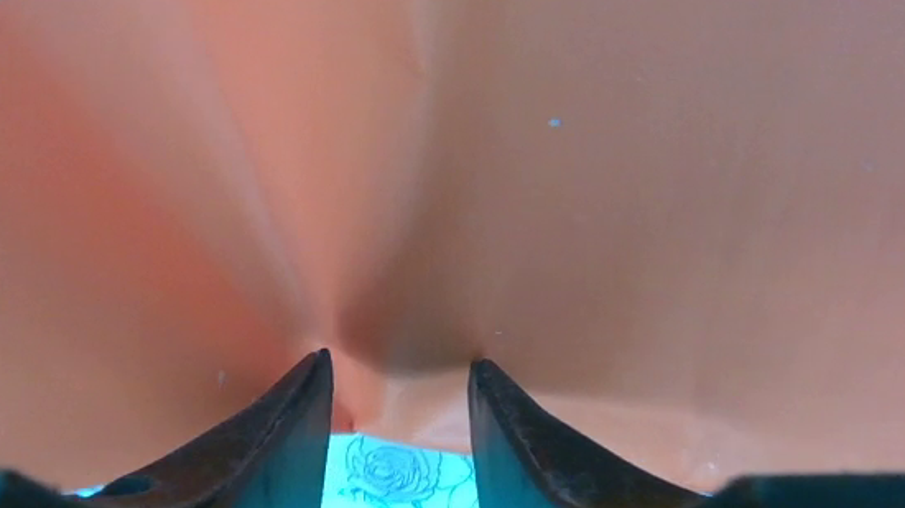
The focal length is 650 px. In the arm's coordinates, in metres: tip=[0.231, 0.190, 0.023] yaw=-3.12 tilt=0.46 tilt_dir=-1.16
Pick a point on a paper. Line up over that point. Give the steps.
Paper: at (598, 147)
Spot straight below the gripper: (406, 350)
Gap right in the image ≈ 0.038 m
Gap up in the image ≈ 0.051 m
Image right, in the arm's axes = (cos(yaw), sin(yaw)) = (cos(-3.12), sin(-3.12)) = (-1.000, -0.022)
Image up, in the arm's axes = (-sin(yaw), cos(yaw)) = (0.022, -1.000)
Move = gap right * image right + gap up * image up = 0.038 * (-1.000, -0.022) + 0.051 * (0.022, -1.000) = (-0.037, -0.052) m
Target = tip + move = (0.231, 0.190) + (-0.037, -0.052) = (0.194, 0.138) m
Distance to move = sqrt((-0.037)^2 + (-0.052)^2) = 0.064 m
Already lined up (within 0.02 m)? 0.064 >= 0.02, so no
